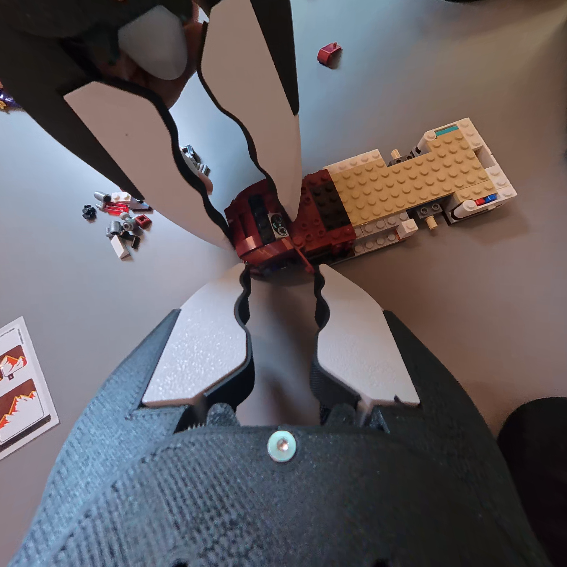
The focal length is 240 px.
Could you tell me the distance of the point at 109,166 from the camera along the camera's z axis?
3.84 inches

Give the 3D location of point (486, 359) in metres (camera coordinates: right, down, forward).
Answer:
(0.128, 0.048, 0.150)

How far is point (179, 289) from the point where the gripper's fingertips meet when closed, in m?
0.082

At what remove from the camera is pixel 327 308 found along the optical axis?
0.095m

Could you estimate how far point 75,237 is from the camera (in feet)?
0.615

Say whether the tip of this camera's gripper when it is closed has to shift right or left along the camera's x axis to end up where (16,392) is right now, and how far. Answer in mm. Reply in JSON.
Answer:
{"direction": "left", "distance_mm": 183}

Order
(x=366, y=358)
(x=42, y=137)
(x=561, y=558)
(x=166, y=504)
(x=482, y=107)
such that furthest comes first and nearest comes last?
(x=42, y=137)
(x=482, y=107)
(x=561, y=558)
(x=366, y=358)
(x=166, y=504)

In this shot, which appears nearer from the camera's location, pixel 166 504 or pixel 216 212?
pixel 166 504

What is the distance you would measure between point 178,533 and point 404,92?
0.915ft

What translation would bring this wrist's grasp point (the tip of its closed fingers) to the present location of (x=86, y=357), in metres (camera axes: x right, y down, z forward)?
(-0.137, 0.061, 0.022)

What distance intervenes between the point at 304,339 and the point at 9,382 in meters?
0.208

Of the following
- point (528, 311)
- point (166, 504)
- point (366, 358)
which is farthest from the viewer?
point (528, 311)

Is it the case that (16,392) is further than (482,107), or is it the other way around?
(482,107)

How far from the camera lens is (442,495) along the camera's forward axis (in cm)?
4.3

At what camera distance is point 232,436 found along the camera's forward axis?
0.051 meters

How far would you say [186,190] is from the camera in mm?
111

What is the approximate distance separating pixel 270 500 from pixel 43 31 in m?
0.135

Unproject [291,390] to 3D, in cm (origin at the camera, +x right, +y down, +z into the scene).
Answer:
(0.5, 6.9, 15.4)

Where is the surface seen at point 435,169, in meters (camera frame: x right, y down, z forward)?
(0.100, -0.075, 0.157)

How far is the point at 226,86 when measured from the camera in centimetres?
9.3

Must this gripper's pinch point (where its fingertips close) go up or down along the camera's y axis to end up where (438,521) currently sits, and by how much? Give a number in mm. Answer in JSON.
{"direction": "down", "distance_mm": 49}

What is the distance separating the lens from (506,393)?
14.5 cm

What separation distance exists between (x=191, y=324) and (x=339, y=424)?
2.28 inches

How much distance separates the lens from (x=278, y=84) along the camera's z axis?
96mm

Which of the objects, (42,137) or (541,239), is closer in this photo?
(541,239)

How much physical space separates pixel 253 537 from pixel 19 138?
13.19 inches
